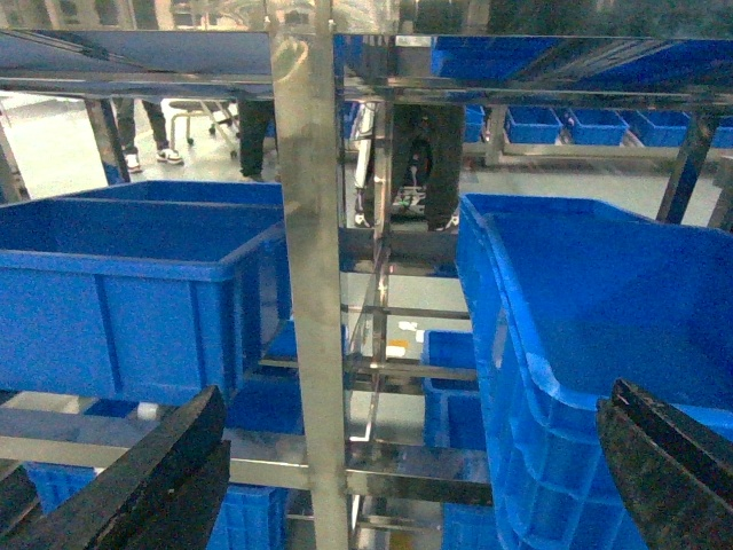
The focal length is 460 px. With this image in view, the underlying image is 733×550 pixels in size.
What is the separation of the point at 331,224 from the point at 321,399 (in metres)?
0.163

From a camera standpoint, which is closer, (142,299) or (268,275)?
(142,299)

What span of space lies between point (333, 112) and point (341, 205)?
0.074 metres

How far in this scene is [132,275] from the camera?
1.459 ft

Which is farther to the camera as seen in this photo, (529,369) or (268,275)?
(268,275)

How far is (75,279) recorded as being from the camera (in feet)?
1.524

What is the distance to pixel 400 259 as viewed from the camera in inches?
45.86

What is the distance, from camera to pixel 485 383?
18.97 inches

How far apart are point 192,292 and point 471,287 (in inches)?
14.93

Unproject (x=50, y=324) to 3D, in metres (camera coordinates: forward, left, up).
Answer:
(0.491, 0.346, -0.041)

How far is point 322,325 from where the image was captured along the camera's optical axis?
0.360 metres

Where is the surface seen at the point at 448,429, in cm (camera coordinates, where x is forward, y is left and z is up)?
(90.3, -13.9, -27.8)

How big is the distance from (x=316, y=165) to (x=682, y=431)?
0.846 ft

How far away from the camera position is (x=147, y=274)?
443mm

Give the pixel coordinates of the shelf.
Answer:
(304,229)

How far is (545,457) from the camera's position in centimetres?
29.4

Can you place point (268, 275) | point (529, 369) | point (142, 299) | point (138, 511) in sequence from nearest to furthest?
point (138, 511), point (529, 369), point (142, 299), point (268, 275)

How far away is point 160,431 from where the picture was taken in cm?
8.2
